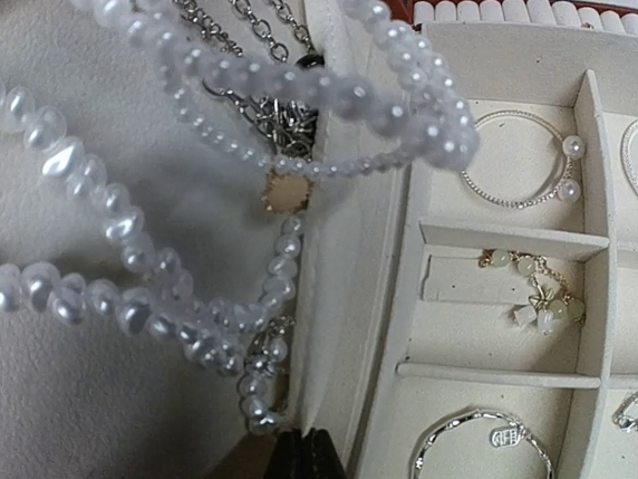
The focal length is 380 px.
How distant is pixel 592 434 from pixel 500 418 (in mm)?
42

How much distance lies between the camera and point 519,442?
0.427ft

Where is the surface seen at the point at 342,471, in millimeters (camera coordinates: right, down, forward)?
(6, 48, 70)

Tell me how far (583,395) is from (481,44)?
5.80 inches

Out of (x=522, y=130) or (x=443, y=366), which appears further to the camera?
(x=522, y=130)

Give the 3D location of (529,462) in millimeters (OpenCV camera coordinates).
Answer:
(90, 93, 126)

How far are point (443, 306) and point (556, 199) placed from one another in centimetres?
7.3

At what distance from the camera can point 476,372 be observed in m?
0.134

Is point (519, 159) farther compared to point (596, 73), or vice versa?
point (519, 159)

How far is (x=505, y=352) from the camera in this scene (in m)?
0.145

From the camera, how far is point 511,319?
0.482ft

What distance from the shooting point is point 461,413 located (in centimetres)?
14.3

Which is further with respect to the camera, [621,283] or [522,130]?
[522,130]

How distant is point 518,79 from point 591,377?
130 mm

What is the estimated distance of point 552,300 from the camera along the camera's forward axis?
14.1cm

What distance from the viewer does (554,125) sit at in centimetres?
15.9

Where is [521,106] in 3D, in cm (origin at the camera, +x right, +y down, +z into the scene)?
(10.2, -6.6, 16.7)

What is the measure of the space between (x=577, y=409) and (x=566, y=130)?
0.418 ft

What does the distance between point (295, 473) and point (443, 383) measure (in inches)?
3.83

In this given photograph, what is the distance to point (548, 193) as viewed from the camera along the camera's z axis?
0.499 feet

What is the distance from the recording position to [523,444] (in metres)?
0.129
